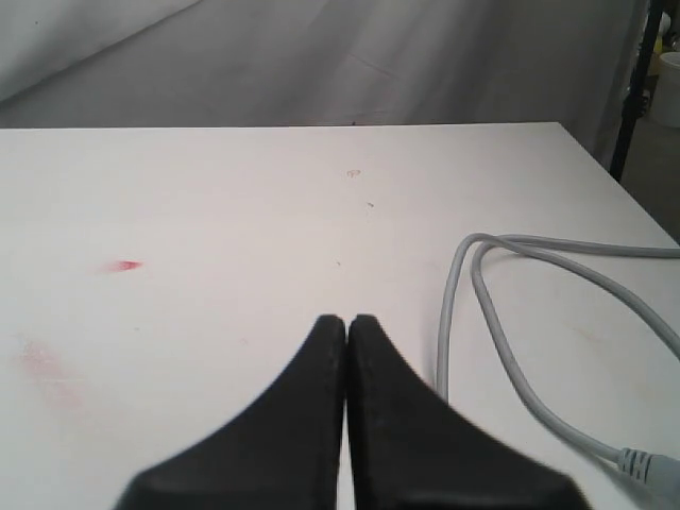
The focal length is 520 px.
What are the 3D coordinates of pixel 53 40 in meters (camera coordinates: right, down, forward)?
(-0.447, -0.299, 0.828)

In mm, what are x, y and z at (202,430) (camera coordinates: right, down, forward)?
(-79, 115, 305)

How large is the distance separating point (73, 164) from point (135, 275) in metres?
0.23

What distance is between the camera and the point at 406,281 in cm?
41.9

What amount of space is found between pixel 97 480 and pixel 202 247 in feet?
0.69

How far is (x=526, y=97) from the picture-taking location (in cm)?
96.3

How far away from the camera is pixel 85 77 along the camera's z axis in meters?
0.87

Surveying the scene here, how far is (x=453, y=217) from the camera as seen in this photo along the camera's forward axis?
49.8cm

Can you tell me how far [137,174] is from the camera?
1.827 feet

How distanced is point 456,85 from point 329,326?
0.90 m

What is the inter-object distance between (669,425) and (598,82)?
31.08 inches

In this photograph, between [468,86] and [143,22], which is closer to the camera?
[143,22]

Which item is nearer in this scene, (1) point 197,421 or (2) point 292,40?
(1) point 197,421

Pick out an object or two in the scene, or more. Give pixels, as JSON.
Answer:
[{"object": "looped cord", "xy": [483, 299]}]

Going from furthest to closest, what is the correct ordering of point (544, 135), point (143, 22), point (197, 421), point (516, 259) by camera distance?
point (143, 22) → point (544, 135) → point (516, 259) → point (197, 421)

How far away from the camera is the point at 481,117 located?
3.218 ft

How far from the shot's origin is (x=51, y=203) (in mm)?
506

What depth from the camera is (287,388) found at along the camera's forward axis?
3.26 inches
